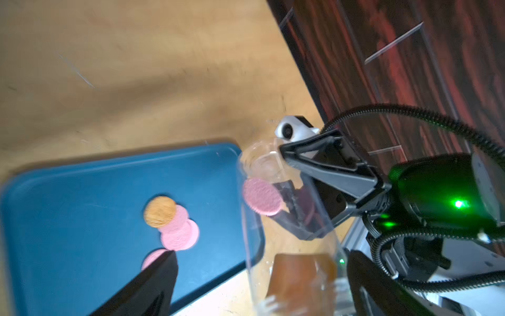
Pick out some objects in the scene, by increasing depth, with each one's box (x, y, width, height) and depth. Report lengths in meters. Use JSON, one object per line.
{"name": "blue tray", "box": [0, 143, 245, 173], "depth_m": 0.220}
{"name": "orange round disc", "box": [144, 196, 32, 32], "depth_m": 0.267}
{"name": "pink round disc", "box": [161, 220, 31, 31], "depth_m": 0.270}
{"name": "pink round disc", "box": [158, 205, 31, 28], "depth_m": 0.280}
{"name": "pink round disc", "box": [180, 220, 20, 30], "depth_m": 0.288}

